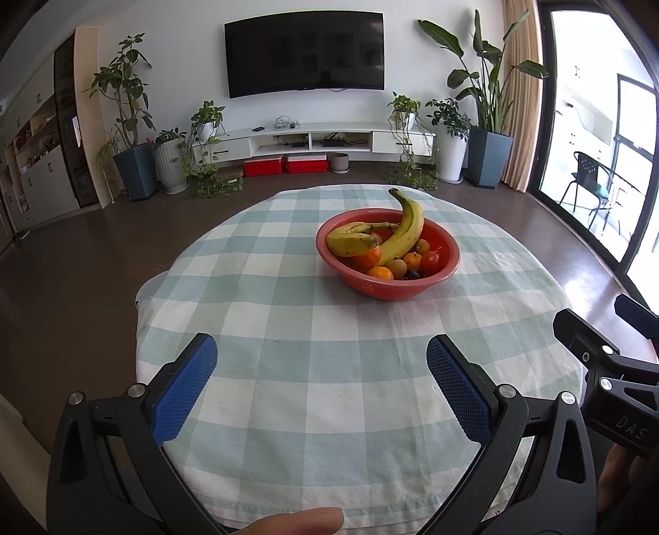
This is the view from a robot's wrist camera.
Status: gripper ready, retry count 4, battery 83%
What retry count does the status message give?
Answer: 4 retries
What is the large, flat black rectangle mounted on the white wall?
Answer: A television
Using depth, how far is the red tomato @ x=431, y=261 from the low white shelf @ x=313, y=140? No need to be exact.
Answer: They're about 7 feet apart.
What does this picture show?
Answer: A gripper's two jaws reach over a round table with a checked cloth and a red bowl of fruit, in a living room with potted plants and a wall-mounted TV.
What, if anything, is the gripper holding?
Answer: The gripper is open and holding nothing.
